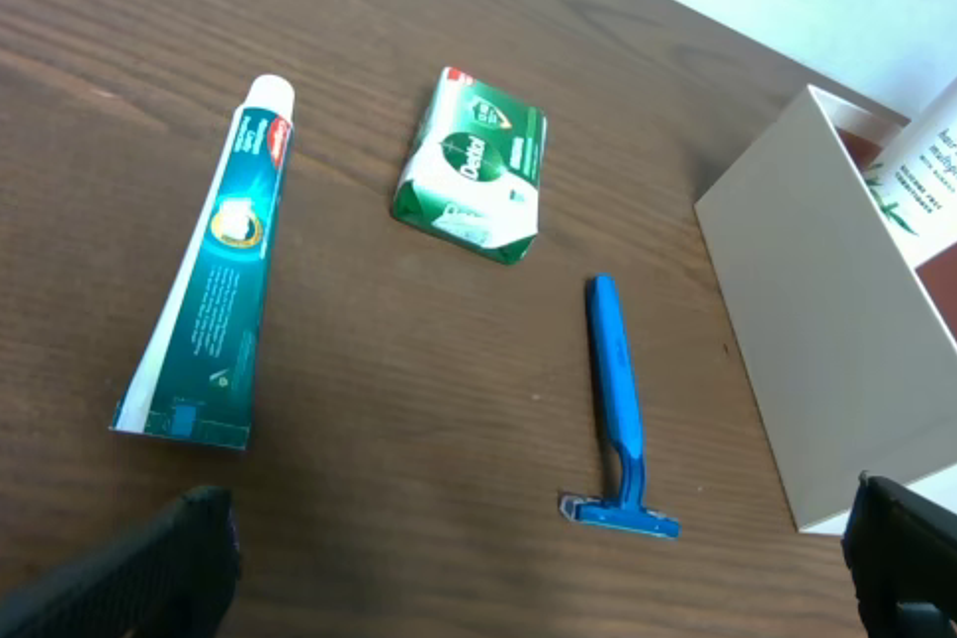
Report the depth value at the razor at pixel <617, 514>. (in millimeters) 217
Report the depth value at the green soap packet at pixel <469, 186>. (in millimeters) 255
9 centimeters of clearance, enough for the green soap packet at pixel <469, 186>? yes
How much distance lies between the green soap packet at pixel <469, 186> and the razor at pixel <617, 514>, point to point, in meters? 0.134
